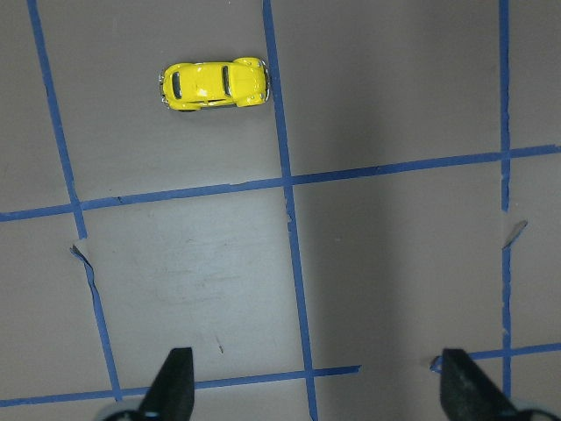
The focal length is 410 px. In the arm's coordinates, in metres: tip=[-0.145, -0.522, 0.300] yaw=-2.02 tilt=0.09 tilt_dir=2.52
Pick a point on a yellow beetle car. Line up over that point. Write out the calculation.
Yellow beetle car: at (213, 84)
Going straight down, the gripper lands at: (297, 210)
Gap right in the image ≈ -0.086 m
Gap up in the image ≈ 0.136 m
Image right, in the arm's axes = (cos(yaw), sin(yaw)) = (cos(-2.02), sin(-2.02)) = (-0.434, -0.901)
Image up, in the arm's axes = (-sin(yaw), cos(yaw)) = (0.901, -0.434)
Move = gap right × image right + gap up × image up = -0.086 × (-0.434, -0.901) + 0.136 × (0.901, -0.434) = (0.160, 0.018) m
Goal = tip + move = (-0.145, -0.522) + (0.160, 0.018) = (0.015, -0.504) m
Length of the move = √(0.160² + 0.018²) = 0.161 m
Already lined up (within 0.02 m)? 0.161 ≥ 0.02, so no
